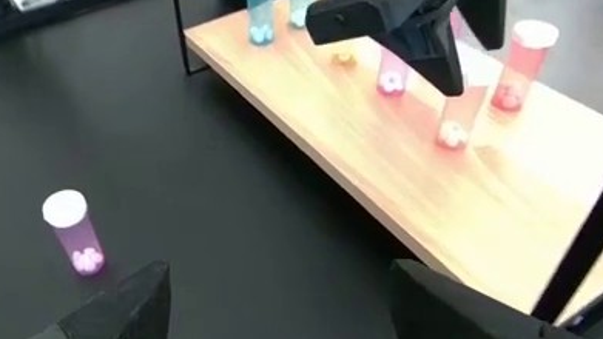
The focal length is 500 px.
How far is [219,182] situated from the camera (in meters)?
0.401

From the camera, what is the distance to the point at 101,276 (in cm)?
33.0

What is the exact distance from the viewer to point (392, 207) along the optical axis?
324mm

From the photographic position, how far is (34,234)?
35.4 centimetres

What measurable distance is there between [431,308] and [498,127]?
12.80 inches

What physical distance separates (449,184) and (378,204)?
0.050 meters

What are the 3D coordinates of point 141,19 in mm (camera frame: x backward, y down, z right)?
(-603, -187, -200)

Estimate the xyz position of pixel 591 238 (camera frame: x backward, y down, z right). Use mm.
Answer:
(-215, 28, 114)

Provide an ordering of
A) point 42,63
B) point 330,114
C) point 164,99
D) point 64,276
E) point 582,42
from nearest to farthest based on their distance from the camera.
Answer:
point 64,276
point 330,114
point 164,99
point 42,63
point 582,42

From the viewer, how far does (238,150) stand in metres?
0.429

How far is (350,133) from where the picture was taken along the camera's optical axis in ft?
1.244

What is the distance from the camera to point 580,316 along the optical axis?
0.308 meters

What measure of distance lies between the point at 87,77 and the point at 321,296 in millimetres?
353

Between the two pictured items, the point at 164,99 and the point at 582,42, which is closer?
the point at 164,99

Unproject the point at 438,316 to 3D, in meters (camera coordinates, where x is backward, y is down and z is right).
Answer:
(-0.087, 0.025, 0.023)

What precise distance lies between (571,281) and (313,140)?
0.626ft

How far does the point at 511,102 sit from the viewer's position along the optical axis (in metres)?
0.398

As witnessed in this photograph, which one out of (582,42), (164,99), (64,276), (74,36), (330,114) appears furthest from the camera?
(582,42)

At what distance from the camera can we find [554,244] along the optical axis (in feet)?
0.999

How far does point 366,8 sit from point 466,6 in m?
0.124

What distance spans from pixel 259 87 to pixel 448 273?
0.218 metres

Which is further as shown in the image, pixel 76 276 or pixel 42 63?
pixel 42 63

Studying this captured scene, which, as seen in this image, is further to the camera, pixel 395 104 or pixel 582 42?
pixel 582 42
